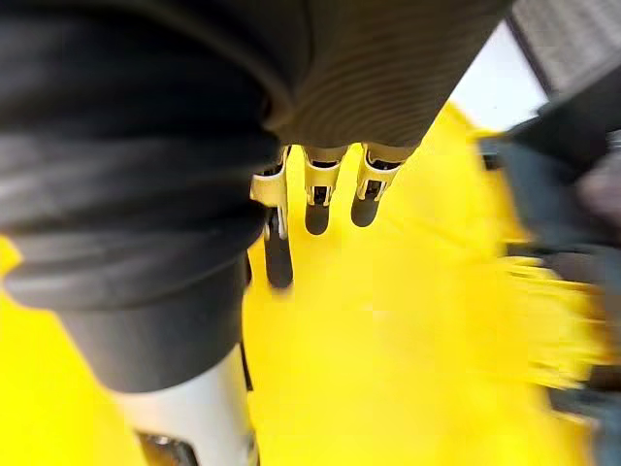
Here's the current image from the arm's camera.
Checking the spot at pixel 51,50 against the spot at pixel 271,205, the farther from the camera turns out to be the spot at pixel 271,205.
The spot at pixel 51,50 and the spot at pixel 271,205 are 4 inches apart.
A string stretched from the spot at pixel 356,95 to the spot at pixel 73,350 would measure 7 inches.
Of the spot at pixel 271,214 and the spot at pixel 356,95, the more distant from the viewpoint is the spot at pixel 271,214.
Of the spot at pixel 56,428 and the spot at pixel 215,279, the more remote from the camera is the spot at pixel 56,428.
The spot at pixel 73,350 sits 6 inches from the camera.
